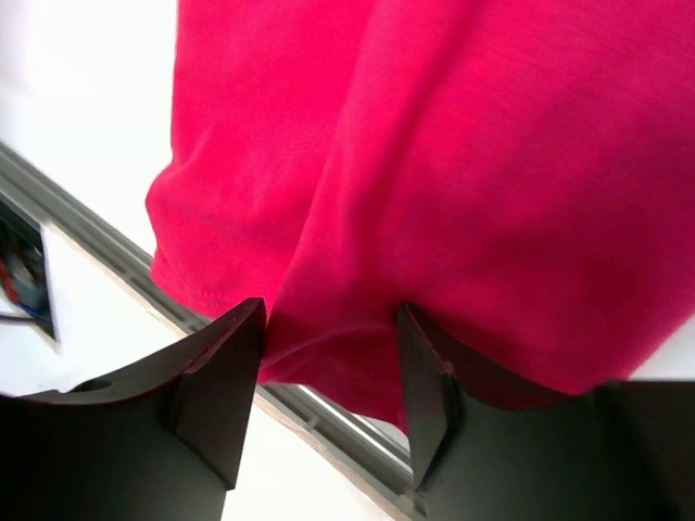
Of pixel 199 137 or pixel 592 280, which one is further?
pixel 199 137

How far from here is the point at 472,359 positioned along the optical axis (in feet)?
0.308

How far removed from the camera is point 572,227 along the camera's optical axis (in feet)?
0.363

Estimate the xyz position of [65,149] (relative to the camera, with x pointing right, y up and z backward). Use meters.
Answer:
(-0.159, 0.067, -0.237)

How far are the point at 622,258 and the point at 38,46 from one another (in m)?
0.276

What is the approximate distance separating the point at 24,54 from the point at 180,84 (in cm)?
13.3

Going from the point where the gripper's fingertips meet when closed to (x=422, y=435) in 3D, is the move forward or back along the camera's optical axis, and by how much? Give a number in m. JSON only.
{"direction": "back", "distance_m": 0.045}

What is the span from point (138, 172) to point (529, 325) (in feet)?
0.615

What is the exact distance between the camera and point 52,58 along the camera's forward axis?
21.1 cm

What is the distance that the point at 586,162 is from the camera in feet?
0.340

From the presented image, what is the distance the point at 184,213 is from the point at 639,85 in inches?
6.12

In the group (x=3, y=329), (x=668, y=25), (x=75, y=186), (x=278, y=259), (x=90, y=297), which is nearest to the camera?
(x=668, y=25)

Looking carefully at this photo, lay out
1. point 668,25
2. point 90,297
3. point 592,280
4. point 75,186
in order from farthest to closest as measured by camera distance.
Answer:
point 90,297
point 75,186
point 592,280
point 668,25

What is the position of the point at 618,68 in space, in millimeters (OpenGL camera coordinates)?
(61, 45, -95)

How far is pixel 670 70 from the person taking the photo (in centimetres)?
9.1

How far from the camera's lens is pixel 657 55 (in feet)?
0.300

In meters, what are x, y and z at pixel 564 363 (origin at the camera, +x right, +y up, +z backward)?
(0.063, -0.028, -0.123)

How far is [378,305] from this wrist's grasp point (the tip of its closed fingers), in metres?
0.020

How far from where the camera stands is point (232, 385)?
11.2cm

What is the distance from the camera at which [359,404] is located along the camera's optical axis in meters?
0.157

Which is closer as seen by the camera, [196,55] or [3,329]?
[196,55]

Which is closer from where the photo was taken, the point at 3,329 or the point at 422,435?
the point at 422,435

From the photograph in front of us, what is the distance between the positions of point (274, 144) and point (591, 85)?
9.7 centimetres

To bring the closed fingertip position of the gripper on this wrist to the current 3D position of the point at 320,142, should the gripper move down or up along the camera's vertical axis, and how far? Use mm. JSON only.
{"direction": "up", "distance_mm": 57}

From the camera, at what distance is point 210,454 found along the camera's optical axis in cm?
9.4

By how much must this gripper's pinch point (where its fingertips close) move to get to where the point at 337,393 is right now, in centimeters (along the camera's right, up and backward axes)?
(0.2, -3.1, -0.9)
